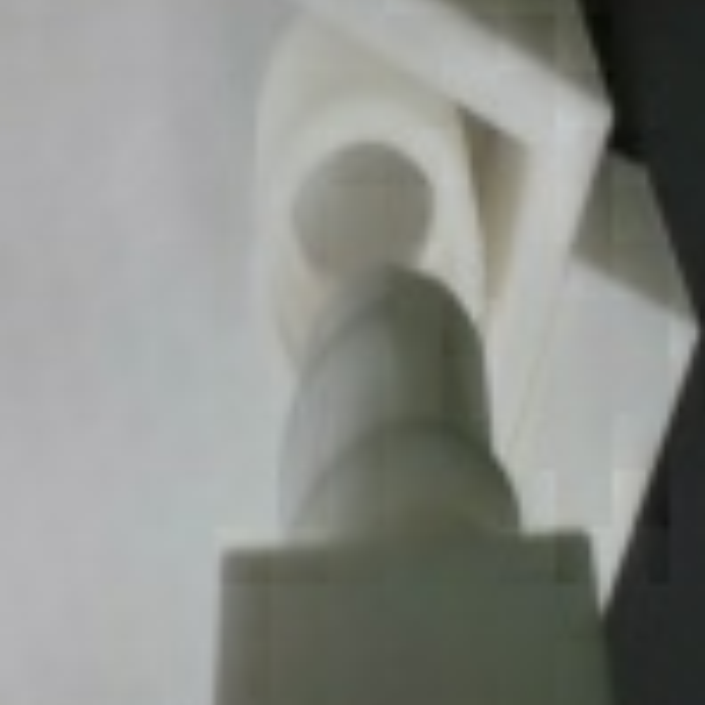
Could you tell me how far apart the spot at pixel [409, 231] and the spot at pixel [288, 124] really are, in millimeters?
22 mm
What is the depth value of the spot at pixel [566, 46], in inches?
6.0 in
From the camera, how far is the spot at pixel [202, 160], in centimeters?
18.1 cm
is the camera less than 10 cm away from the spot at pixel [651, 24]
no
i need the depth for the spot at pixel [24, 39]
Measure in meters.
0.174 m
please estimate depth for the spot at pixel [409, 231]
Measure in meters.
0.166 m
